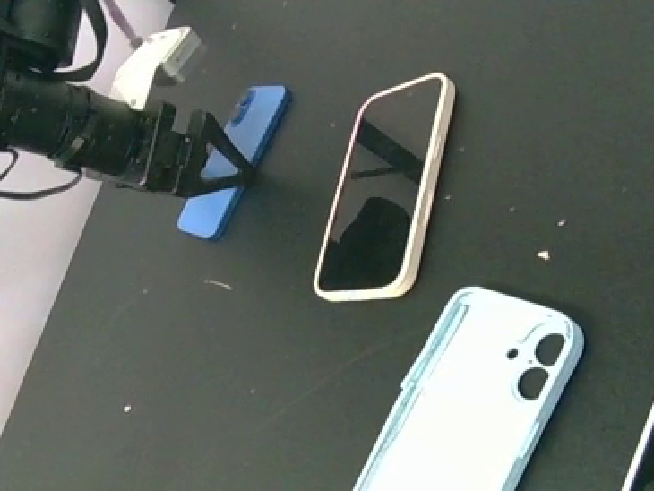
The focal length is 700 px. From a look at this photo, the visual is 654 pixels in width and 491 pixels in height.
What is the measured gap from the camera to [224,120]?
666mm

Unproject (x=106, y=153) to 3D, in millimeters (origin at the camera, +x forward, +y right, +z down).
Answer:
(495, -158, -66)

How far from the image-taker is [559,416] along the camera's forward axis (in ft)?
1.017

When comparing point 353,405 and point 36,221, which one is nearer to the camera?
point 353,405

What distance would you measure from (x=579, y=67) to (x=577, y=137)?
0.150ft

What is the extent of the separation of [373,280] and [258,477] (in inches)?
5.51

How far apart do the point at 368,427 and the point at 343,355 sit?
0.052 metres

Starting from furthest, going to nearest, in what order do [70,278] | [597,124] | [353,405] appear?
[70,278]
[353,405]
[597,124]

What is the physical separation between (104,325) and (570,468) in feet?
1.580

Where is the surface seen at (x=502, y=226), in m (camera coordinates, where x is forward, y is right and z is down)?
(0.378, 0.092, -0.010)

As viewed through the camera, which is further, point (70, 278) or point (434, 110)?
point (70, 278)

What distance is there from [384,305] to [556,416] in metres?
0.128

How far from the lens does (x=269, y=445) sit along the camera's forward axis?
42.9 cm

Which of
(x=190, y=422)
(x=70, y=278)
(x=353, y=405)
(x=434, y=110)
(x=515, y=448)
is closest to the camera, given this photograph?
(x=515, y=448)

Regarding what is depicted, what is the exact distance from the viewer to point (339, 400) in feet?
1.323

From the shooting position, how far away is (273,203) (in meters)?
0.544

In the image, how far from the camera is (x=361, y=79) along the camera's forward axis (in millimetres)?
533

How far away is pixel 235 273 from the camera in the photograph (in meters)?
0.539

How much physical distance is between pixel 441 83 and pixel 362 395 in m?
0.199

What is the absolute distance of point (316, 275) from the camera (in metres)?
0.455

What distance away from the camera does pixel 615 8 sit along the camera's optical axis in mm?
392

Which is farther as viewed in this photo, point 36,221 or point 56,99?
point 36,221

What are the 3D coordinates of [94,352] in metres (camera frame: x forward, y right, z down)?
(0.651, -0.222, 0.102)
